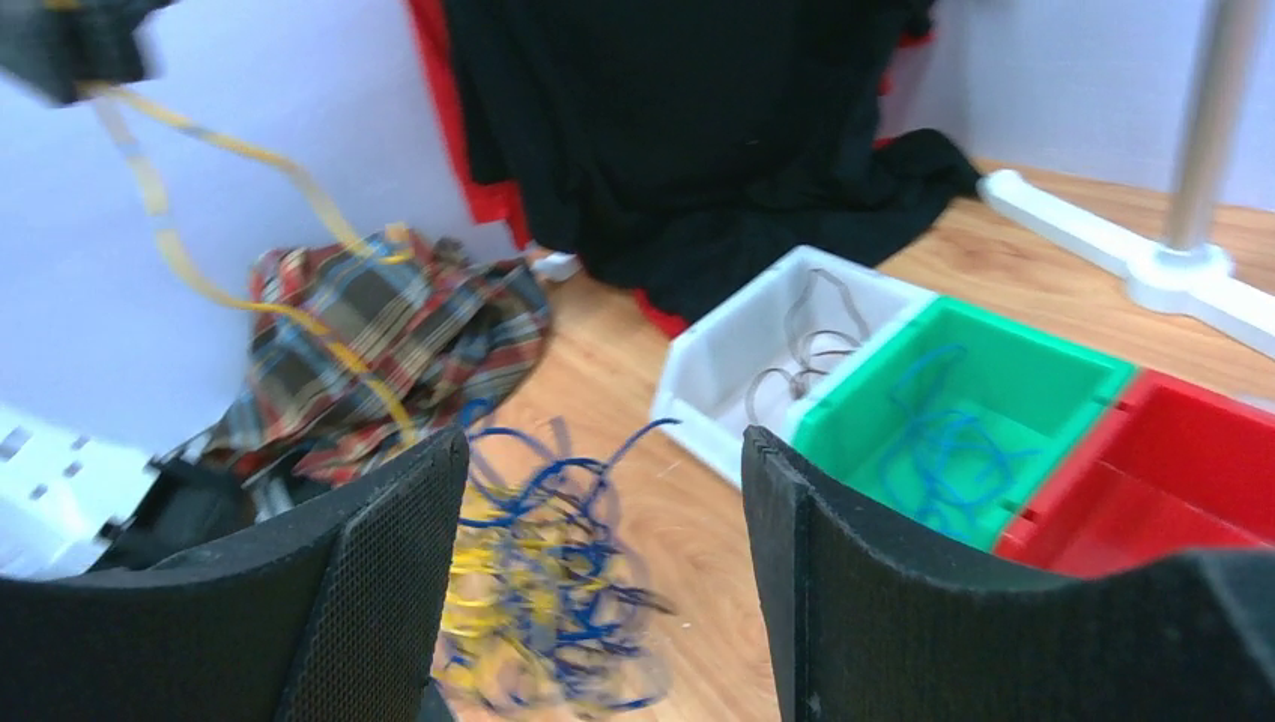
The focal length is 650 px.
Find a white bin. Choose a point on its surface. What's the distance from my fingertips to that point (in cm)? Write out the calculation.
Where the fingertips would meet: pixel (605, 442), depth ≈ 14.9 cm
White bin: pixel (732, 345), depth ≈ 49.9 cm
Ahead = object depth − fingertip depth = 49.9 − 14.9 = 35.0 cm
Right of the fingertips ≈ 8.4 cm
Down from the fingertips ≈ -2.9 cm
Total distance = √(ahead² + right² + down²) = √(35.0² + 8.4² + (-2.9)²) = 36.1 cm
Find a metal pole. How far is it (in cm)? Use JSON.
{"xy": [1229, 53], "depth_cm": 36.0}
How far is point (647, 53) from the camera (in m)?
0.53
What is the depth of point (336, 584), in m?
0.08
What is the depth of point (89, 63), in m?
0.09
